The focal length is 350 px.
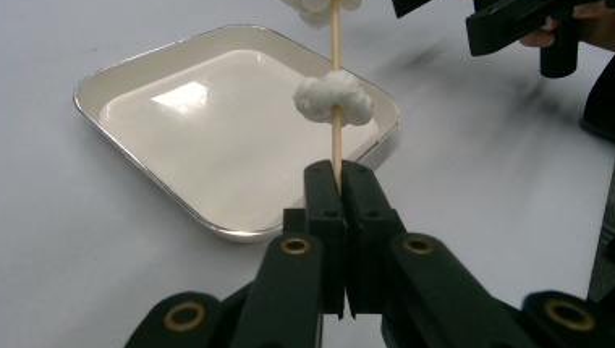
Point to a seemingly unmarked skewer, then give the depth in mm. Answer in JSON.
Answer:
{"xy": [335, 97], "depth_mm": 88}

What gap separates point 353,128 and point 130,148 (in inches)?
5.27

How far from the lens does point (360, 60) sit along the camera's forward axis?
0.30 metres

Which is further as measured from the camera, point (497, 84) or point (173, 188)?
point (497, 84)

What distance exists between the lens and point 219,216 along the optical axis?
16.9 centimetres

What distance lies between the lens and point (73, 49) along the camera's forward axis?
0.24m

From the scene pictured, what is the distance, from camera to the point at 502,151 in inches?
9.54

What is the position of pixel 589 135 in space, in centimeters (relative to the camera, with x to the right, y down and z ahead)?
(21.6, -3.0, 27.3)

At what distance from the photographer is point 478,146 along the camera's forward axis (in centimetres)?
24.2

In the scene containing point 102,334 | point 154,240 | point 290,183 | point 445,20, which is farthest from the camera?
point 445,20

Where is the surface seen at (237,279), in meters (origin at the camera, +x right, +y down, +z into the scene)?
(-0.030, 0.045, 0.150)

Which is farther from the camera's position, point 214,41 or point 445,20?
point 445,20

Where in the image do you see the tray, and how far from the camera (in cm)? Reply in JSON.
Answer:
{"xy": [141, 76], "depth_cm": 22.0}

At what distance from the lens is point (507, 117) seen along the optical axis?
27.3 cm

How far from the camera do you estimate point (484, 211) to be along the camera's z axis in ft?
0.66

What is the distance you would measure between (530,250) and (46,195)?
0.801 feet

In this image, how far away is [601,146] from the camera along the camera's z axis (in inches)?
10.42

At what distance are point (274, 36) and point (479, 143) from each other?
167mm

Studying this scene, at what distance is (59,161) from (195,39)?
12.0 centimetres
